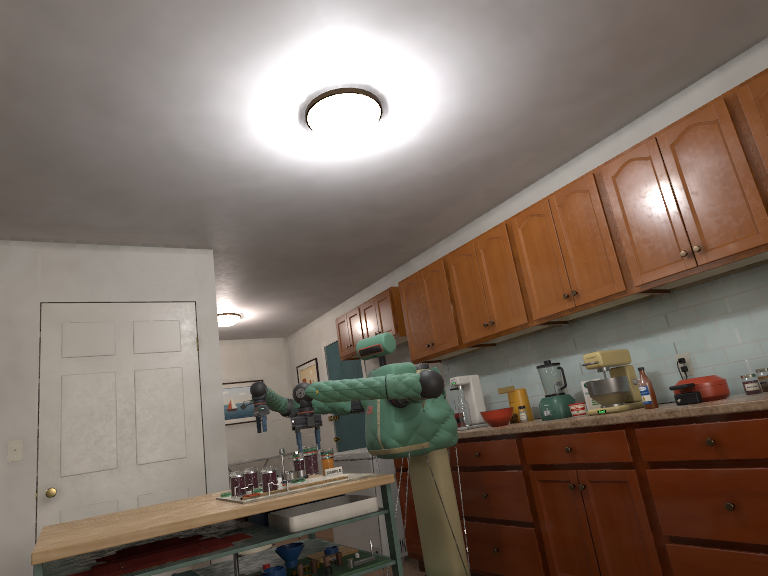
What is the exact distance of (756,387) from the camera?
6.823 feet

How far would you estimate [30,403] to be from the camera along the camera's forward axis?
9.594 ft

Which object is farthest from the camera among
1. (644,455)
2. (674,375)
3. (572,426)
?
(674,375)

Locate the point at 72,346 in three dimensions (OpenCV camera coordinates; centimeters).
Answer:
(-188.6, 35.4, 310.9)

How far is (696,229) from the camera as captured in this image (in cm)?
226.2

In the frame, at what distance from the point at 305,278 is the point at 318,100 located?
8.756ft

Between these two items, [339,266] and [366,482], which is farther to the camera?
[339,266]

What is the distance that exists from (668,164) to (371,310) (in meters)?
2.823

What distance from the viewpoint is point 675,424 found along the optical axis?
2057mm

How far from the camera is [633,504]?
219.2 cm

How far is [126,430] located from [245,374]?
12.343ft

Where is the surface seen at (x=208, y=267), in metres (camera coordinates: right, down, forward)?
(-1.261, -0.147, 3.689)

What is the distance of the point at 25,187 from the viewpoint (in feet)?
8.465

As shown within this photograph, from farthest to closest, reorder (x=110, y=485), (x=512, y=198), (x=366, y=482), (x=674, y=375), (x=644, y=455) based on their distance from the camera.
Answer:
(x=512, y=198), (x=110, y=485), (x=674, y=375), (x=644, y=455), (x=366, y=482)

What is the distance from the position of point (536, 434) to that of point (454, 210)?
1721mm

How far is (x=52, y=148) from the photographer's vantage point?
2309 mm

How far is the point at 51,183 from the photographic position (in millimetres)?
2581

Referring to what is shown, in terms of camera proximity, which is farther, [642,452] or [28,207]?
[28,207]

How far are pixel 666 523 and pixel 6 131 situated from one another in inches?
124.26

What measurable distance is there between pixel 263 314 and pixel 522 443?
3.778 meters

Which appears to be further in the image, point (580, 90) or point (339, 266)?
point (339, 266)

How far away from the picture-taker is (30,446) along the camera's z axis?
2866mm

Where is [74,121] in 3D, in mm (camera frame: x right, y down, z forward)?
(-1299, -699, 2155)
